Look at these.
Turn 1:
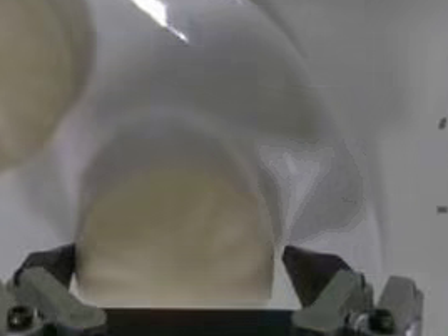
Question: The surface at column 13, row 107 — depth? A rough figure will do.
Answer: about 186 mm

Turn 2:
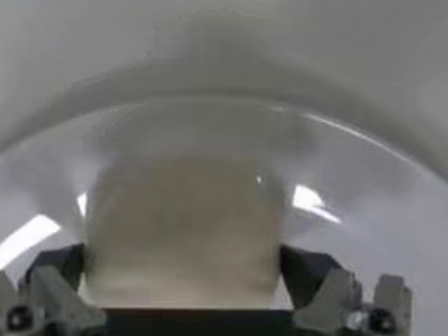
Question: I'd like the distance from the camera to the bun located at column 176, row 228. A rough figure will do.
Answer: about 231 mm

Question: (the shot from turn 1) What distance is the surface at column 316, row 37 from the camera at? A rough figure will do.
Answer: about 248 mm

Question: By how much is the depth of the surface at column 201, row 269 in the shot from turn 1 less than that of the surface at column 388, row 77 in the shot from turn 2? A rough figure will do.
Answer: 39 mm

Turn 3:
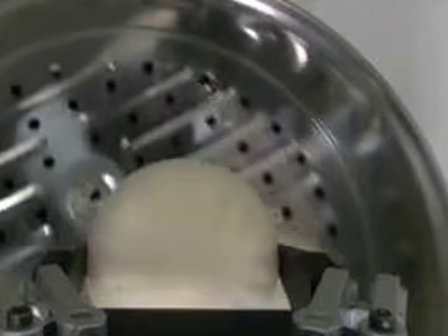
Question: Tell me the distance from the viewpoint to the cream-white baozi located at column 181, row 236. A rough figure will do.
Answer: about 218 mm

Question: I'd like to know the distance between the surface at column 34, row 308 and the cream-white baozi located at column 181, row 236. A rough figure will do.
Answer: about 74 mm

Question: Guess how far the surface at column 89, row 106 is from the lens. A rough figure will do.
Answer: about 307 mm

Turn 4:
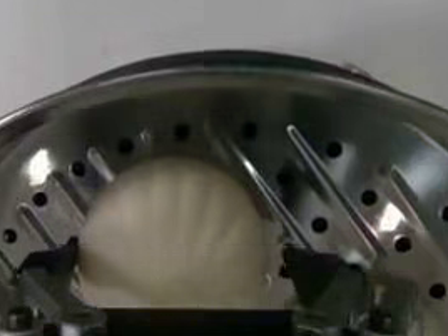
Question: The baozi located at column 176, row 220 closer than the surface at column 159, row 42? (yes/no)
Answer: yes

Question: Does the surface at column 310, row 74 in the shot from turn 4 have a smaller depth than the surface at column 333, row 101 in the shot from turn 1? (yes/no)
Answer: yes

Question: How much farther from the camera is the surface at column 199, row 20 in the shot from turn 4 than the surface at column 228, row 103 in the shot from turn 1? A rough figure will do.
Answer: 129 mm

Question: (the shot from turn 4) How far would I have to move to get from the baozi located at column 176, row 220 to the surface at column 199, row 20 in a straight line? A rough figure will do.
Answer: about 186 mm

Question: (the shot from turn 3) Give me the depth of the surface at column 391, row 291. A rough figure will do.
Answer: about 180 mm

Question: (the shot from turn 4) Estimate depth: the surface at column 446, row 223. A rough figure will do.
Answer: about 239 mm

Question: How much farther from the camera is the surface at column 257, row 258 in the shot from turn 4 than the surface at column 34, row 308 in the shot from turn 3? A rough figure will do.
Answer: 71 mm

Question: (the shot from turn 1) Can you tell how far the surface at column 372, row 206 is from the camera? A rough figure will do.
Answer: about 243 mm

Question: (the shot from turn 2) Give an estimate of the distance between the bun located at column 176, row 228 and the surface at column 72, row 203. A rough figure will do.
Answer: about 46 mm

